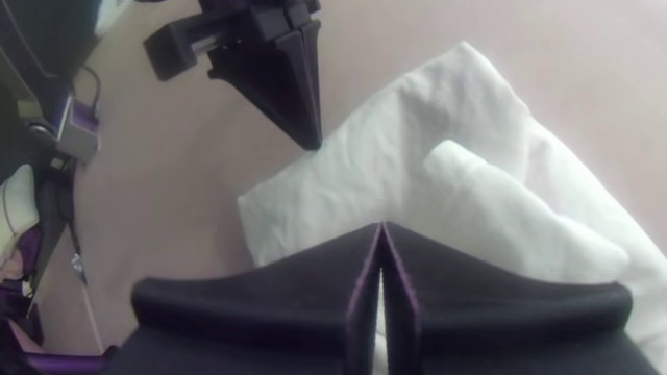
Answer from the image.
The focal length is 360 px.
Depth to the spot at column 572, row 53, please. Roughly is fine.
~20 centimetres.
The spot at column 114, row 304 from the spot at column 658, row 265, distance? Roughly is fine.
~50 centimetres.
In terms of distance from the camera, by what margin does the spot at column 147, row 153 exceed the spot at column 636, row 277? Roughly is fine.
~25 centimetres.
Which is closest to the camera between the spot at column 202, row 94 and the spot at column 645, row 204?
The spot at column 645, row 204.
From this vantage point, how far off is the spot at column 114, row 304? Roughly is fine.
~36 centimetres.
Between the spot at column 202, row 94 and the spot at column 645, row 204, what's the distance? Roughly is fine.
~40 centimetres.
what depth is the spot at column 658, row 265 at
Roughly is fine.
~13 centimetres.
